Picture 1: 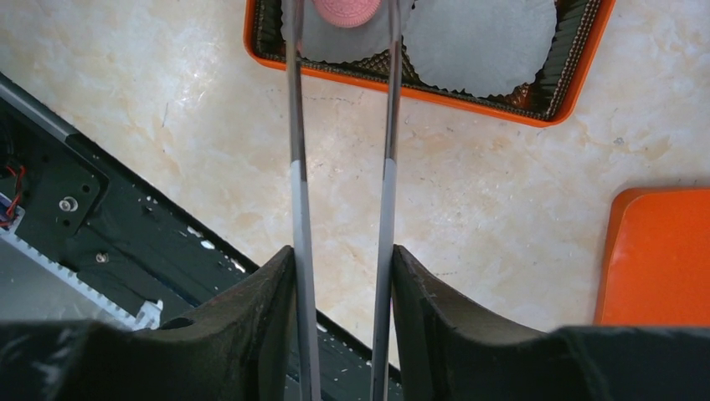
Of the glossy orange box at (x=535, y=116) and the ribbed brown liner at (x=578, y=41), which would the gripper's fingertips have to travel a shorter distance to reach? glossy orange box
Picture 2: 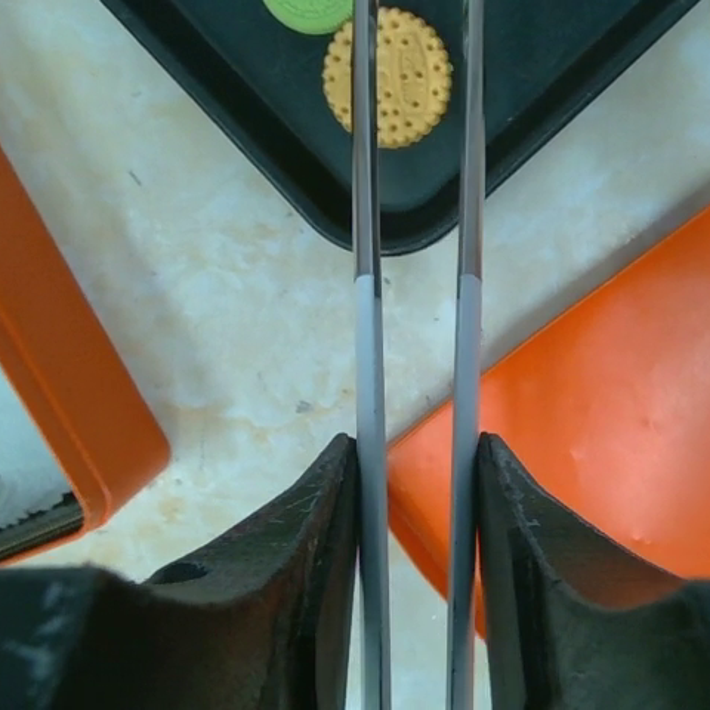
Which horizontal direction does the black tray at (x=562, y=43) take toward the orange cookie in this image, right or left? left
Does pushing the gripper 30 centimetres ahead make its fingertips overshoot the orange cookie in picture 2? Yes
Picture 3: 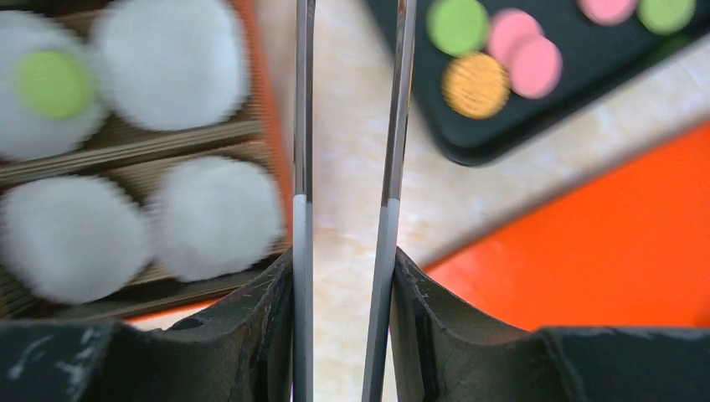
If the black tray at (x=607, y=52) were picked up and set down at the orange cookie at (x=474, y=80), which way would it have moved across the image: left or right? left
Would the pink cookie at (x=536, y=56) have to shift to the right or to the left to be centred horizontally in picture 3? left
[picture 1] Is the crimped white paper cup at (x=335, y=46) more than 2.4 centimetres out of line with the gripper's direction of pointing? No
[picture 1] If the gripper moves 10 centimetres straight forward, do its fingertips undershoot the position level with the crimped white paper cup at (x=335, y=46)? Yes
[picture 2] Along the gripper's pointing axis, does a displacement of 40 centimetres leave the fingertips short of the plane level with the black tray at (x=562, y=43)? No
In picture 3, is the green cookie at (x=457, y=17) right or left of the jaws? right
